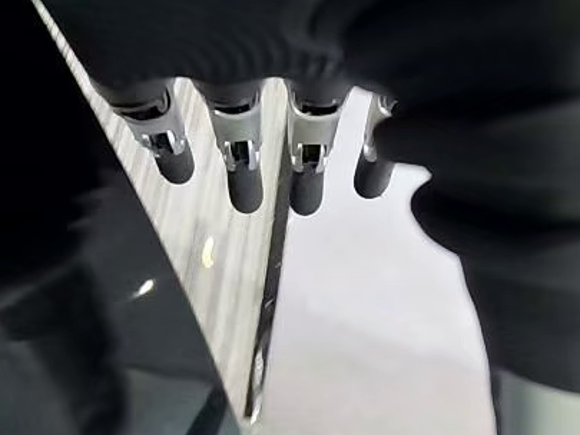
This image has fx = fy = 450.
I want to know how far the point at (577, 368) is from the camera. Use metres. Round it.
0.06 metres.
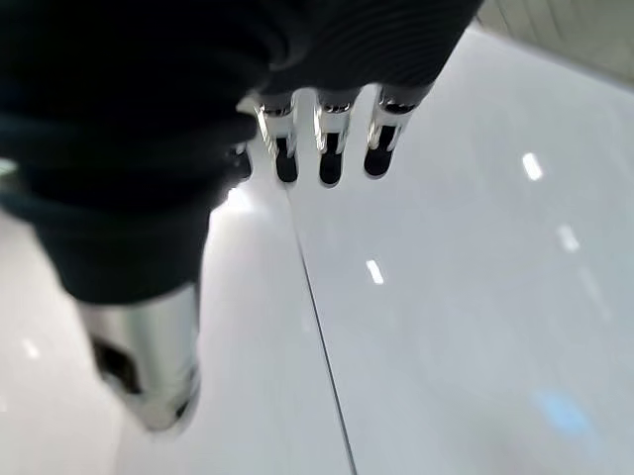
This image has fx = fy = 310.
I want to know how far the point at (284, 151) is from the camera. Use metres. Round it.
0.16 metres.
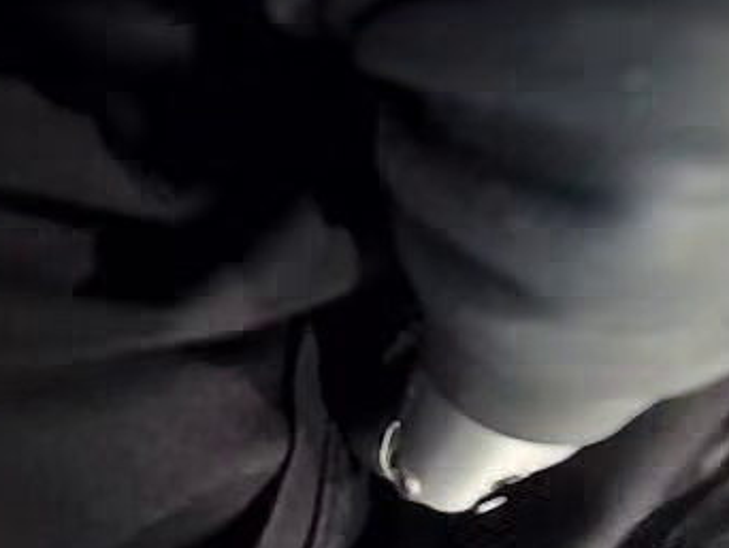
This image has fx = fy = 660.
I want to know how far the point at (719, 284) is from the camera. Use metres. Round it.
0.07 metres.
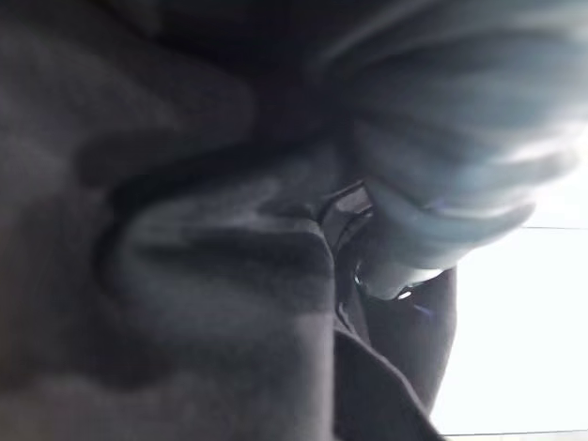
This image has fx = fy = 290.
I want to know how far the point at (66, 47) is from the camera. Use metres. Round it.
0.06 metres.
